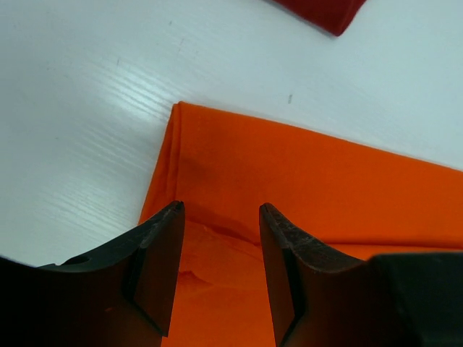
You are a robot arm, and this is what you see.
[request] Please report the distance between the fingertips and the dark red shirt at (323, 10). (Unit: mm)
[reply] 144
